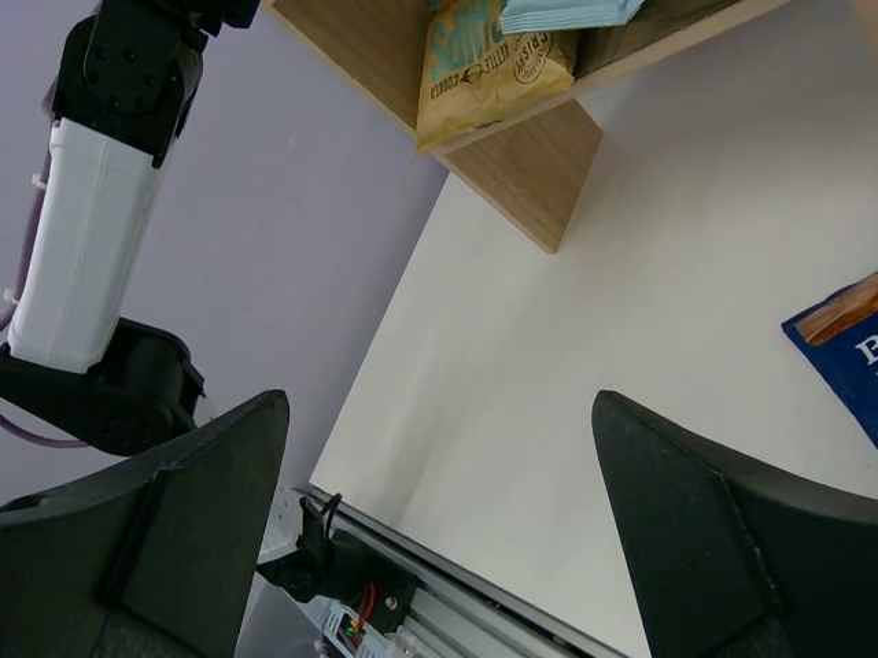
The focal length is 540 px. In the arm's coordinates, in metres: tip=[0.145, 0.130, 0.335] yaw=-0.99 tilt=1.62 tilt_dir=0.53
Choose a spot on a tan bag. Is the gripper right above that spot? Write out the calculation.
Tan bag: pixel (483, 74)
Where the gripper would land: (857, 634)
Gap right in the picture ≈ -0.016 m
Gap up in the picture ≈ 0.393 m
Picture right, in the arm's axes = (cos(yaw), sin(yaw)) = (cos(-0.99), sin(-0.99)) = (0.549, -0.836)
Picture up, in the arm's axes = (-sin(yaw), cos(yaw)) = (0.836, 0.549)
Move = gap right × picture right + gap up × picture up = -0.016 × (0.549, -0.836) + 0.393 × (0.836, 0.549) = (0.320, 0.229) m
Target = tip + move = (0.145, 0.130) + (0.320, 0.229) = (0.465, 0.359) m
Distance to move = √(0.320² + 0.229²) = 0.393 m
Lined up (within 0.02 m)? 0.393 ≥ 0.02, so no
